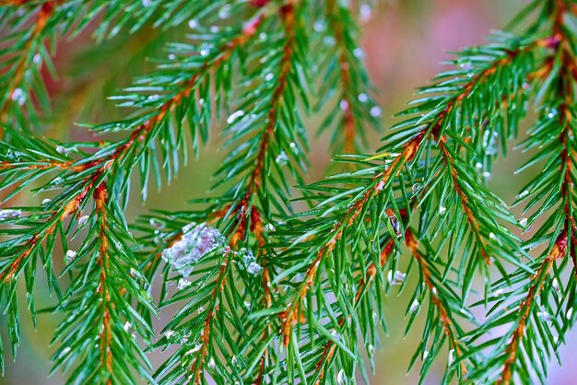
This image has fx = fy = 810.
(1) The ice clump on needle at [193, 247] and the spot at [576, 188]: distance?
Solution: about 13.2 cm
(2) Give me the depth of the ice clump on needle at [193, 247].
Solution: about 27.6 cm
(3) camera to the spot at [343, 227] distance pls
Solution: about 26.5 cm
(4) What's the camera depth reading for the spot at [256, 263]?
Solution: about 27.6 cm
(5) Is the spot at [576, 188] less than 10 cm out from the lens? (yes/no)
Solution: no
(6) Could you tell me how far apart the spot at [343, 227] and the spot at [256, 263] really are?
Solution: about 3.4 cm
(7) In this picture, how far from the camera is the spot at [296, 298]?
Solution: about 25.7 cm
